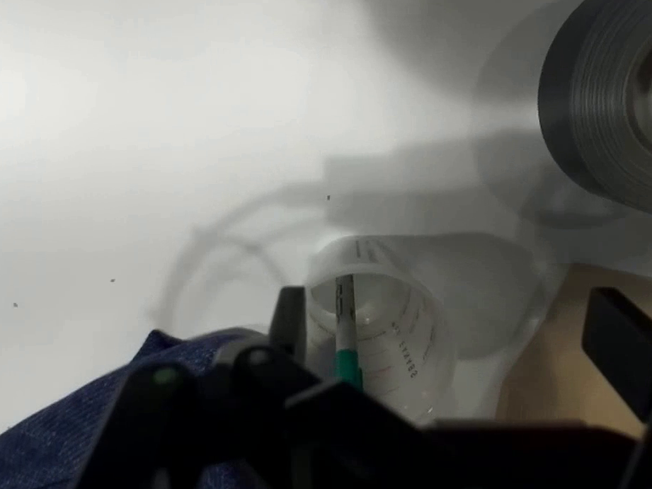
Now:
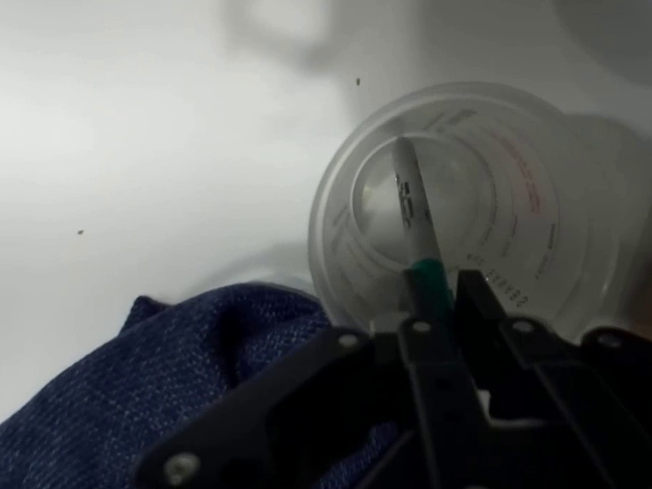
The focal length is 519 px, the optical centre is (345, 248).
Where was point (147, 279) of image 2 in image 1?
[161, 317]
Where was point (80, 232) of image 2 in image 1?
[114, 280]
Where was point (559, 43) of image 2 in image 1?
[475, 187]
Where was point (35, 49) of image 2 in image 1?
[93, 149]
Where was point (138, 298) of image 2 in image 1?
[152, 331]
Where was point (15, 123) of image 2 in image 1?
[74, 199]
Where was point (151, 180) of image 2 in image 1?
[171, 249]
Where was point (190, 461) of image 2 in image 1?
on the gripper
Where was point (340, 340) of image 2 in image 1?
on the gripper
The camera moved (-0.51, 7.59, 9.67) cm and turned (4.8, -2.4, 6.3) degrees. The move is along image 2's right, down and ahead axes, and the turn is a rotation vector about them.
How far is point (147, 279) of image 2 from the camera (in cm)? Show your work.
Match in image 1: (161, 317)
Lens distortion: small
Without the rotation = (161, 317) rotated by (-4.8, 2.4, -6.3) degrees = (193, 379)
Parallax in y = 379 - 279 = 100 px
Pixels from centre = 379 - 248 = 131 px
Depth = (focal length * move down - pixels from centre * move ahead) / parallax = (519 * 7.59 - 131 * 9.67) / 100 = (3939.21 - 1266.77) / 100 = 2672.44 / 100 = 26.7 cm
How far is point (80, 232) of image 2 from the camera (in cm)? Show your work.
Match in image 1: (114, 280)
Lens distortion: small
Without the rotation = (114, 280) rotated by (-4.8, 2.4, -6.3) degrees = (144, 347)
Parallax in y = 347 - 232 = 115 px
Pixels from centre = 347 - 248 = 99 px
Depth = (focal length * move down - pixels from centre * move ahead) / parallax = (519 * 7.59 - 99 * 9.67) / 115 = (3939.21 - 957.33) / 115 = 2981.88 / 115 = 25.9 cm
